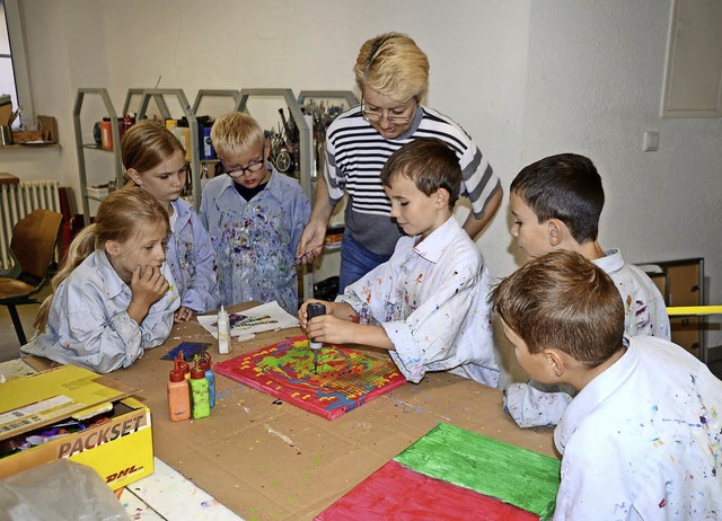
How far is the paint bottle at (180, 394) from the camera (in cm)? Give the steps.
Endpoints: (176, 358), (180, 421)
Real size ≈ 14.9 cm
Size in pixels = √((180 − 176)² + (421 − 358)²) = 63 px
Focal length ≈ 610 px
Distance = focal length × real size / size in pixels = 610 × 14.9 / 63 = 144.3 cm
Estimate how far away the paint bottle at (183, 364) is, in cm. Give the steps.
Endpoints: (178, 352), (189, 378)
Real size ≈ 6.8 cm
Size in pixels = √((189 − 178)² + (378 − 352)²) = 28 px
Distance = focal length × real size / size in pixels = 610 × 6.8 / 28 = 148.1 cm
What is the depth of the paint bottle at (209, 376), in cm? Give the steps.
Endpoints: (202, 352), (215, 405)
Real size ≈ 13.5 cm
Size in pixels = √((215 − 202)² + (405 − 352)²) = 55 px
Distance = focal length × real size / size in pixels = 610 × 13.5 / 55 = 149.7 cm
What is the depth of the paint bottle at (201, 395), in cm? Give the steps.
Endpoints: (197, 365), (201, 418)
Real size ≈ 12.8 cm
Size in pixels = √((201 − 197)² + (418 − 365)²) = 53 px
Distance = focal length × real size / size in pixels = 610 × 12.8 / 53 = 147.3 cm
